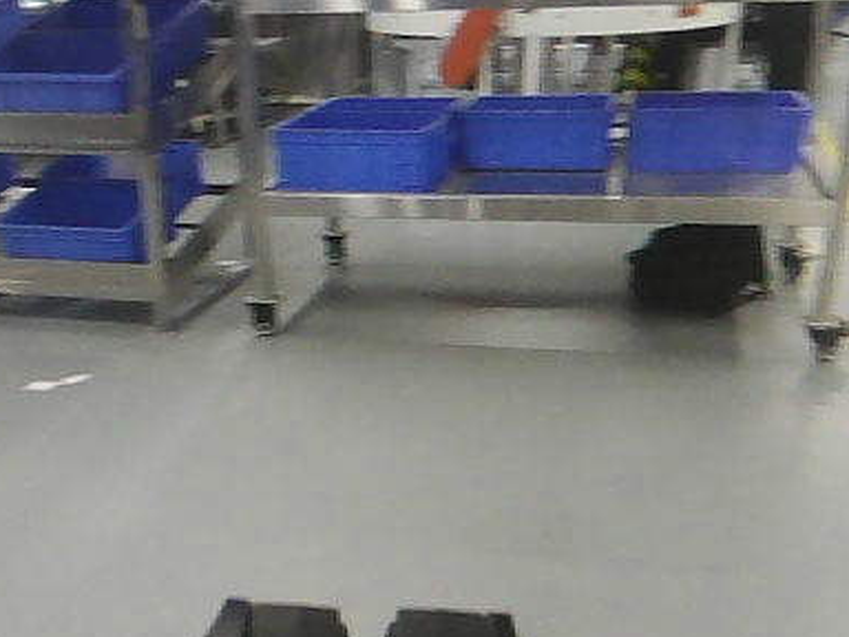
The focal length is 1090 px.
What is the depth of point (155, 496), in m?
2.112
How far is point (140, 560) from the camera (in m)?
1.898
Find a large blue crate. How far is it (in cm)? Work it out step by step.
Location: (505, 131)
Edge pixels: (460, 132), (609, 132)
Size in pixels = 609 - 460 = 149 px
Actual size ≈ 38.9 cm
Distance = focal length · actual size / size in pixels = 1090 · 38.9 / 149 = 284.6 cm
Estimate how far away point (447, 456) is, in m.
2.202
